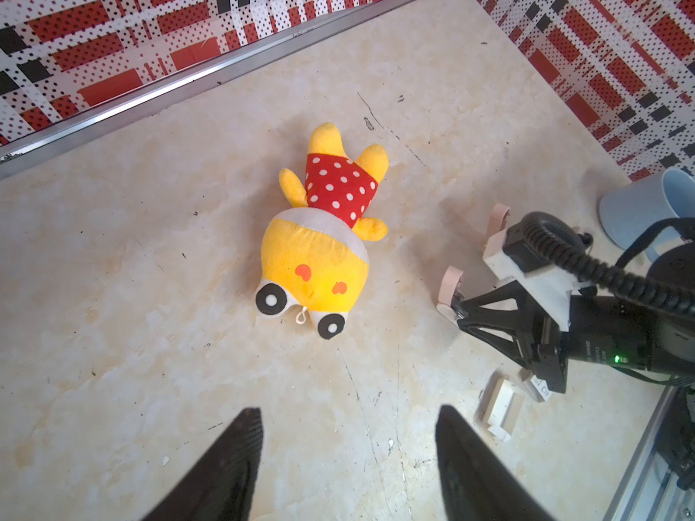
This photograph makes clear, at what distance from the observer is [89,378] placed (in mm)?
280

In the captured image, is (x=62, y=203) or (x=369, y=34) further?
(x=369, y=34)

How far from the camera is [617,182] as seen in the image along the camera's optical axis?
528 millimetres

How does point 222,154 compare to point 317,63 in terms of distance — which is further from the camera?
point 317,63

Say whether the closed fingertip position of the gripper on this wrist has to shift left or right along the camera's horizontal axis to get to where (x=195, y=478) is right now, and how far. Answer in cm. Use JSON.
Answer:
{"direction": "left", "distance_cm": 3.3}

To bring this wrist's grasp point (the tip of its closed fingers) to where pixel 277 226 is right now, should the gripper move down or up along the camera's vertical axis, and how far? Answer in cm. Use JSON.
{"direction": "up", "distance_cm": 8.0}

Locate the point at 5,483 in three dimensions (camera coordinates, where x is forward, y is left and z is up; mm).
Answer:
(249, 288, -175)

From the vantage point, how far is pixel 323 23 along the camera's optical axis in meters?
0.485

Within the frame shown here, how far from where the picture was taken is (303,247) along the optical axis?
277 millimetres

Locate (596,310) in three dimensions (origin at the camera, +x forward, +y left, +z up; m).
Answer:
(0.255, -0.215, -0.040)

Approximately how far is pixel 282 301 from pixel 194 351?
110mm

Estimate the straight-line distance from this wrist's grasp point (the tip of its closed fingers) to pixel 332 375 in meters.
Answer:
0.247

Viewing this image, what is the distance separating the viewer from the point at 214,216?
34.6cm

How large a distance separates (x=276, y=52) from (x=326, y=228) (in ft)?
1.025

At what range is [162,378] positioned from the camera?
29.3 cm

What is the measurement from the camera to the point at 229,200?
1.165 ft

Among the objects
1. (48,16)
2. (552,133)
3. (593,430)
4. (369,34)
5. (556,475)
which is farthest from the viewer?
(552,133)

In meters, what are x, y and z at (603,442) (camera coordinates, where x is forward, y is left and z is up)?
(0.388, -0.336, -0.224)

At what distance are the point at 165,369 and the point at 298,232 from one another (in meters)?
0.187

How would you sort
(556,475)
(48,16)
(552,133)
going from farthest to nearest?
1. (552,133)
2. (556,475)
3. (48,16)

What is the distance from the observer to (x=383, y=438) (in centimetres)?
32.6

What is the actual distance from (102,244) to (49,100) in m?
0.179

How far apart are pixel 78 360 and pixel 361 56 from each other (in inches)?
20.27

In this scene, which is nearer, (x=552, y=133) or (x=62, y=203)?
(x=62, y=203)

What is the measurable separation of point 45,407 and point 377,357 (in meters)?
0.319

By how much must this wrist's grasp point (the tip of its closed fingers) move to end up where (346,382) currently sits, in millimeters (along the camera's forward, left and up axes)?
(238, 1, -78)

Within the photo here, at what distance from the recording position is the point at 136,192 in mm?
333
